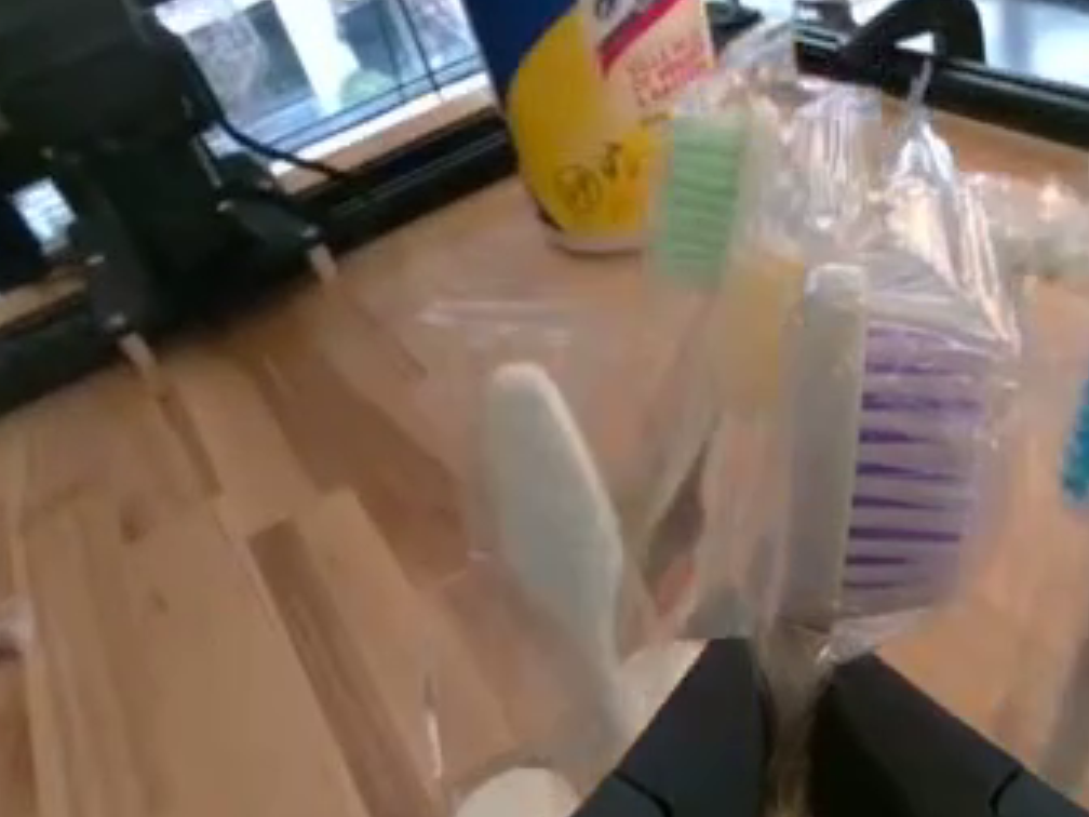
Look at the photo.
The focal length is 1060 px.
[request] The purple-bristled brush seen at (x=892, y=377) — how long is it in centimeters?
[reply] 2.9
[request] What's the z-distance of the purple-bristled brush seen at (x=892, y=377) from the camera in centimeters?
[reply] 9.6
